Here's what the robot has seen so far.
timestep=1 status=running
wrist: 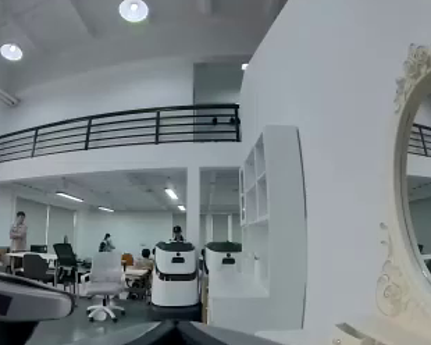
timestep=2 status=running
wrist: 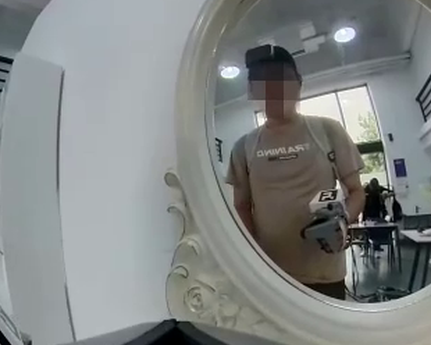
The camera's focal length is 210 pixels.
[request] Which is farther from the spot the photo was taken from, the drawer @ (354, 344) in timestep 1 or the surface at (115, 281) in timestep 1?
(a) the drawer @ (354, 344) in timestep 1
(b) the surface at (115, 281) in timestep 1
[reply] (b)
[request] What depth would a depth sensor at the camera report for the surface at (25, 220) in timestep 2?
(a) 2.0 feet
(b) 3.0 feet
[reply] (a)
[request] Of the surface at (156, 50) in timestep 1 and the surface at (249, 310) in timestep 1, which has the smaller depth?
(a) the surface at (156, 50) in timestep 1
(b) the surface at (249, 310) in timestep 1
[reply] (b)
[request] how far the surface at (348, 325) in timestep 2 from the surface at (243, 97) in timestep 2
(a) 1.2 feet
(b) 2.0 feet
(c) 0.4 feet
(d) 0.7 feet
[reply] (a)
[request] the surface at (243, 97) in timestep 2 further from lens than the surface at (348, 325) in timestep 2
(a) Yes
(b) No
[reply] (a)
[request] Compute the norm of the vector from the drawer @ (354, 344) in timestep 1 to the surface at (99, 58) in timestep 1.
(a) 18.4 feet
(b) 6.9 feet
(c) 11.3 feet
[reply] (a)
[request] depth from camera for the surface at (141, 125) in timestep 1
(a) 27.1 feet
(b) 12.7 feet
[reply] (b)
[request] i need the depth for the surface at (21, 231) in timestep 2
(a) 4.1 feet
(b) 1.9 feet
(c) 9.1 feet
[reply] (b)
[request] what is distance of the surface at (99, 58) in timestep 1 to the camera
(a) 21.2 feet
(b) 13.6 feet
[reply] (b)
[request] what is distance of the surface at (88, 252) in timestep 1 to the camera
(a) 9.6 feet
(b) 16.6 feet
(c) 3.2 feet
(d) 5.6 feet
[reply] (b)
